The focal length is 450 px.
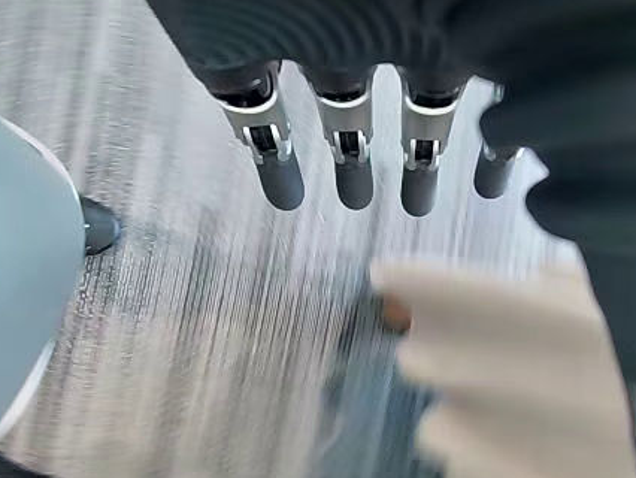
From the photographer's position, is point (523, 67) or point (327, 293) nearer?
point (523, 67)

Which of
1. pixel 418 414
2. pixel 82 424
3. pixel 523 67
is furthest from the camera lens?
pixel 418 414

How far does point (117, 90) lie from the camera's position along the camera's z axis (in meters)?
0.593

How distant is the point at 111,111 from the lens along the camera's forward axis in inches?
23.26

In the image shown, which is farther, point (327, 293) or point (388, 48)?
point (327, 293)

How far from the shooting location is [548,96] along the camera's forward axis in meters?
0.058

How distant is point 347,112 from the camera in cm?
14.6

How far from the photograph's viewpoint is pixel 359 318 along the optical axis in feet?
2.090

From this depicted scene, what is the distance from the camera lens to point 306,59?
0.088 m

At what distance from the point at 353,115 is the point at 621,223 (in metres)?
0.103

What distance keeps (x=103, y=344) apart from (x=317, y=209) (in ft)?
1.011

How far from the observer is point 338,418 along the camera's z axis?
0.619 meters

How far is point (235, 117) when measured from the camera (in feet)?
0.447

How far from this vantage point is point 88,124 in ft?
1.915

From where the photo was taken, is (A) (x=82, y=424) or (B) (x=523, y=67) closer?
(B) (x=523, y=67)

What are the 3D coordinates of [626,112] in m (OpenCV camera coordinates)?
(0.036, -0.015, 0.050)

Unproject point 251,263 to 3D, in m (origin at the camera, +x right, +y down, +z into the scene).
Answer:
(-0.085, 0.034, 0.615)

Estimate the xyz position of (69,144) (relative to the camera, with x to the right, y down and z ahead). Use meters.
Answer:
(-0.280, -0.106, 0.577)

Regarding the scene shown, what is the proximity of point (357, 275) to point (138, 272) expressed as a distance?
0.914ft

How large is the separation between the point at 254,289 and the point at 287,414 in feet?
0.572

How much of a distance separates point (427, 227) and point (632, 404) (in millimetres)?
621

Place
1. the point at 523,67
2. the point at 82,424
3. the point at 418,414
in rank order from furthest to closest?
the point at 418,414 > the point at 82,424 > the point at 523,67

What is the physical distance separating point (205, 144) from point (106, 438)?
0.376 metres
